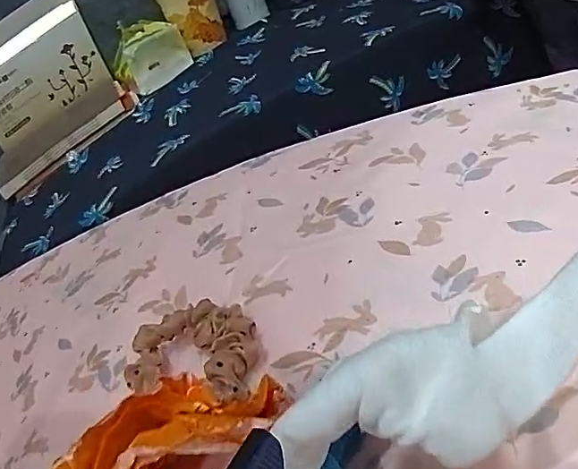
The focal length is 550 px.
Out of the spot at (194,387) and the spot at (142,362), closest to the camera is the spot at (194,387).
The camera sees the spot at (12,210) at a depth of 689mm.
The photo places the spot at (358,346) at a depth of 234mm.
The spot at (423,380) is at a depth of 137mm.
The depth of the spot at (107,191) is 572mm.
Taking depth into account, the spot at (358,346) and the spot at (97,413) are 148mm apart.
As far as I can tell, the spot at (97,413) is 275mm from the camera.
